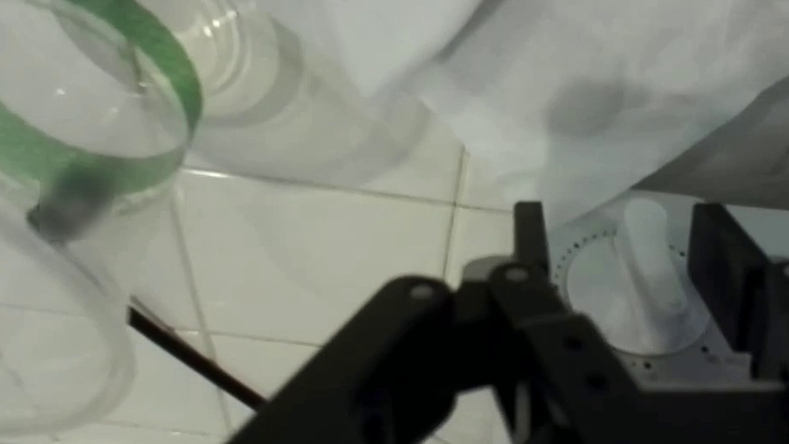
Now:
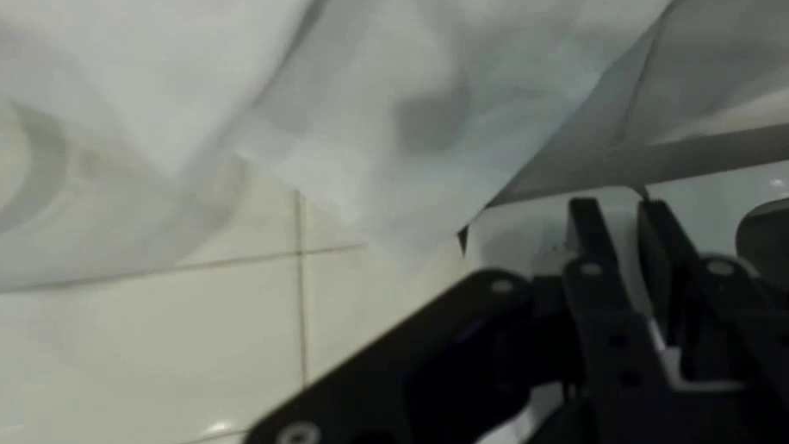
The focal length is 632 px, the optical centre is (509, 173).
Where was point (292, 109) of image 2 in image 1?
[471, 72]
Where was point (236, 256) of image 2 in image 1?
[404, 192]
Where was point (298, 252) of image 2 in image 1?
[453, 203]
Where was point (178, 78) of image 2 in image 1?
[387, 22]
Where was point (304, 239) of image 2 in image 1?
[461, 193]
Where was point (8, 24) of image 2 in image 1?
out of view
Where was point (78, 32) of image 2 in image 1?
out of view
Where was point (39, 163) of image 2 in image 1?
[282, 77]
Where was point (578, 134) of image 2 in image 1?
[732, 156]
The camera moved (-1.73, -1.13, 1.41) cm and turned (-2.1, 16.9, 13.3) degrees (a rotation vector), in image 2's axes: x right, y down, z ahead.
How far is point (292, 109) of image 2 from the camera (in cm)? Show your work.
Match in image 1: (471, 72)
Lens distortion: small
Without the rotation = (471, 72) rotated by (2.1, -16.9, -13.3) degrees = (248, 75)
Parallax in x = 248 − 292 = -44 px
Pixels from centre = 248 − 509 = -261 px
Depth = (focal length × move right − pixels from centre × move ahead) ÷ parallax = (632 × (-1.73) − (-261) × 1.41) ÷ (-44) = (-1093.36 − (-368.01)) ÷ (-44) = -725.35 ÷ (-44) = 16.5 cm
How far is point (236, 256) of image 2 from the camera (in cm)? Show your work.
Match in image 1: (404, 192)
Lens distortion: small
Without the rotation = (404, 192) rotated by (2.1, -16.9, -13.3) degrees = (204, 219)
Parallax in y = 219 − 256 = -37 px
Pixels from centre = 219 − 173 = 46 px
Depth = (focal length × move down − pixels from centre × move ahead) ÷ parallax = (632 × (-1.13) − 46 × 1.41) ÷ (-37) = (-714.16 − 64.86) ÷ (-37) = -779.02 ÷ (-37) = 21.1 cm
